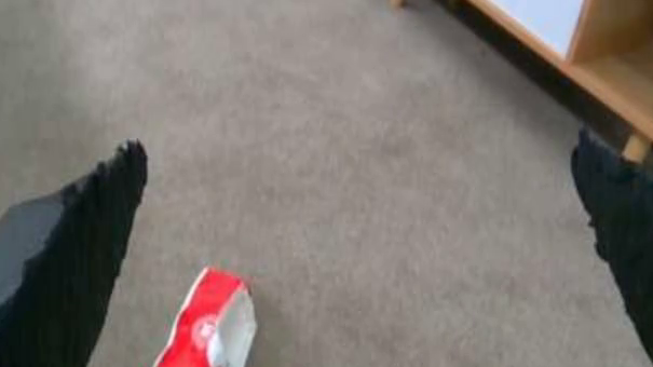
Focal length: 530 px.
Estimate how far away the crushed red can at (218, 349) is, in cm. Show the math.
True span ~ 10.2 cm
Opposite edges: (172, 326), (245, 362)
Span in the image = sqrt((245 - 172)**2 + (362 - 326)**2) = 81 px
Depth = focal length * true span / span in the image = 530 * 10.2 / 81 = 66.7 cm
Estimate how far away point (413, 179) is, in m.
0.979
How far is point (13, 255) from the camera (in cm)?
8.1
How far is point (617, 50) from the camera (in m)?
1.075
